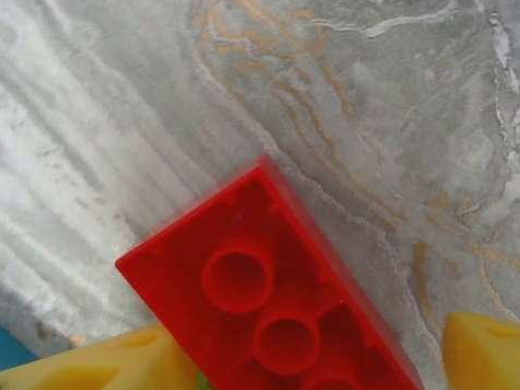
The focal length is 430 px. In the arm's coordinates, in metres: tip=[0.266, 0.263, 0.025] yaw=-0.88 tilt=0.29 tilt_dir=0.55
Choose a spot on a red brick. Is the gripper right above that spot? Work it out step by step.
Red brick: pixel (276, 330)
Spot straight below the gripper: (320, 334)
Offset right in the picture ≈ -0.008 m
Offset up in the picture ≈ 0.007 m
Picture right, in the arm's axes = (cos(yaw), sin(yaw)) = (cos(-0.88), sin(-0.88)) = (0.637, -0.771)
Picture up, in the arm's axes = (-sin(yaw), cos(yaw)) = (0.771, 0.637)
Move = offset right × picture right + offset up × picture up = -0.008 × (0.637, -0.771) + 0.007 × (0.771, 0.637) = (0.000, 0.011) m
Target = tip + move = (0.266, 0.263) + (0.000, 0.011) = (0.266, 0.274) m
Length of the move = √(0.000² + 0.011²) = 0.011 m
Lined up (within 0.02 m)? 0.011 < 0.02, so yes
